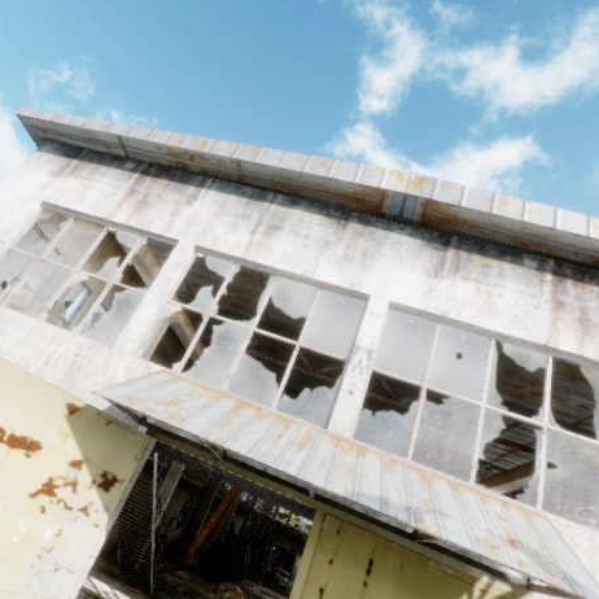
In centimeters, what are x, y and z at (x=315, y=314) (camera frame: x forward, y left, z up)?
(1378, -49, -48)

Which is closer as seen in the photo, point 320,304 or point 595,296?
point 595,296

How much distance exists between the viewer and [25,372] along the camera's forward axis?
520 centimetres

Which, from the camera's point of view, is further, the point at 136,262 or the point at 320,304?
the point at 320,304

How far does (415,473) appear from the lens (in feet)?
19.5

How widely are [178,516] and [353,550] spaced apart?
27.8 metres

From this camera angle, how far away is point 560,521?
5.99 m

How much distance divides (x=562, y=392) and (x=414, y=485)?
8992mm

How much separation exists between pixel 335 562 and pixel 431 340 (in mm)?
8029

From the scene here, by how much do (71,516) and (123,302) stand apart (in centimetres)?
1079

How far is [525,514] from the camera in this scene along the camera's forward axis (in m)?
5.78

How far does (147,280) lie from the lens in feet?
37.8

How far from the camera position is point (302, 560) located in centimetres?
573

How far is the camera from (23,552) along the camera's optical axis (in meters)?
5.10

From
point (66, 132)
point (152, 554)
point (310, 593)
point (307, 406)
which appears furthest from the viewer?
point (307, 406)

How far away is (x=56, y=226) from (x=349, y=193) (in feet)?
27.0

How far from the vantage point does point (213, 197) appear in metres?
9.20

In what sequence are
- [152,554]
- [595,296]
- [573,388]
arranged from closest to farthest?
[595,296] → [573,388] → [152,554]

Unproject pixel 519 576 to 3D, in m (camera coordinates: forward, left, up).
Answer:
(5.67, -2.84, -3.60)

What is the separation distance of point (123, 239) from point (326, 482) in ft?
25.4

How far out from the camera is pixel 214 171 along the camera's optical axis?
9494 mm

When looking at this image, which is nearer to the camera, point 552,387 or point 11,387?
point 11,387

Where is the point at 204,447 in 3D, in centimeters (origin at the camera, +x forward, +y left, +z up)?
(641, 150, -231)
